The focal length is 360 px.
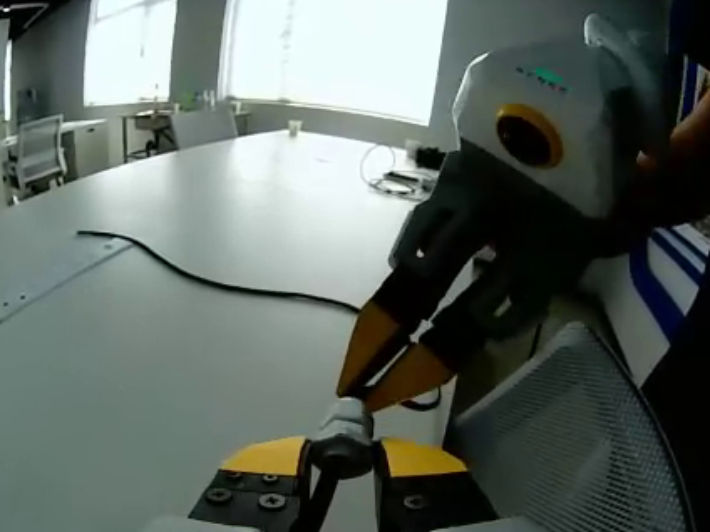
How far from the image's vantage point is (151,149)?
2909 millimetres

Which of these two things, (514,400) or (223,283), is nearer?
(514,400)

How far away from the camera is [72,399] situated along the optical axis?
258 mm

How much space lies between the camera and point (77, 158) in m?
2.564

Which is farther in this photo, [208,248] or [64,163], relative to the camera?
[64,163]

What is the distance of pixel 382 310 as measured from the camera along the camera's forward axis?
0.528ft

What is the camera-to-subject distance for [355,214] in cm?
81.3

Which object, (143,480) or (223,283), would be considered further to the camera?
(223,283)

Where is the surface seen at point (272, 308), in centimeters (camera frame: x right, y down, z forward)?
(-10.9, 5.6, 45.7)

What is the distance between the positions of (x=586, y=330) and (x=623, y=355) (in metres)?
2.143

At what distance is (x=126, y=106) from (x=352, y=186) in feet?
12.276

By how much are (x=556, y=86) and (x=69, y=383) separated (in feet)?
1.478

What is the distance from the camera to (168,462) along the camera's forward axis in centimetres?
23.6

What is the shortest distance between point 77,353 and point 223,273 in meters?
0.253

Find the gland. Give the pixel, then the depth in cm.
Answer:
[339,425], 11.6 cm

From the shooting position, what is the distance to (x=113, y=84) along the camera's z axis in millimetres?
3132

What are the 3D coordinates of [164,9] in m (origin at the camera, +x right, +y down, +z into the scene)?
(-1.935, -2.733, 2.579)

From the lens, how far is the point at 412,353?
0.489 ft
